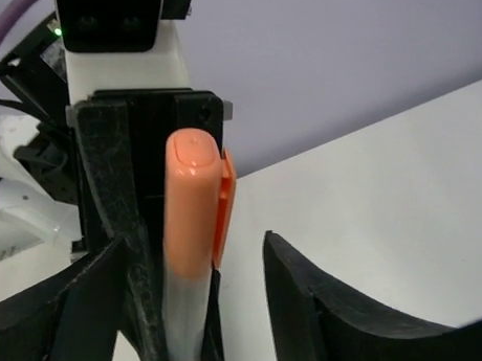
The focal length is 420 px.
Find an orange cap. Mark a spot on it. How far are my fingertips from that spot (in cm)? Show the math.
Where the fingertips would meet: at (194, 243), depth ≈ 14.9 cm
Orange cap: at (194, 168), depth ≈ 10.4 cm
Ahead = object depth - fingertip depth = 10.4 - 14.9 = -4.5 cm
Right of the fingertips ≈ 0.1 cm
Down from the fingertips ≈ -2.5 cm
Distance = √(ahead² + right² + down²) = √((-4.5)² + 0.1² + (-2.5)²) = 5.1 cm
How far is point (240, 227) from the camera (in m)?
0.69
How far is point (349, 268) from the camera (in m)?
0.55
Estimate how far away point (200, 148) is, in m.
0.11
